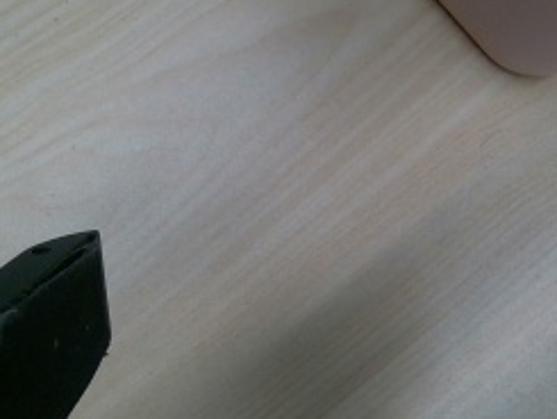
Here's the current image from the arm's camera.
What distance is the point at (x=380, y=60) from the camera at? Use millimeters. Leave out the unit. 157
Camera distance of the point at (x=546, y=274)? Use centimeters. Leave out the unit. 14.3
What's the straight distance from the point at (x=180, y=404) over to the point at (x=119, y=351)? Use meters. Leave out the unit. 0.023
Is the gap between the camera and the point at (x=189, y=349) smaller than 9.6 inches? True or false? true
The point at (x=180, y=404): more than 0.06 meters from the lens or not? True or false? true
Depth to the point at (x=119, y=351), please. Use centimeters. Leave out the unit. 14.2
